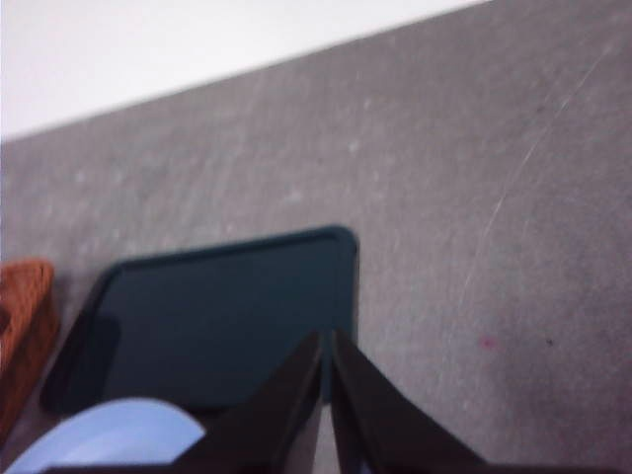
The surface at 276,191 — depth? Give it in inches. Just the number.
18.9
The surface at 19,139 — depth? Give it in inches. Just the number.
33.0
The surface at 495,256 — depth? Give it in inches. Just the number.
13.5
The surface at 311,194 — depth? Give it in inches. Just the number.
18.1
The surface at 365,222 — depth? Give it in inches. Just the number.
16.1
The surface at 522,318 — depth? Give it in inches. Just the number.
11.9
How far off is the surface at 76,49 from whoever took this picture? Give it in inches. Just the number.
28.5
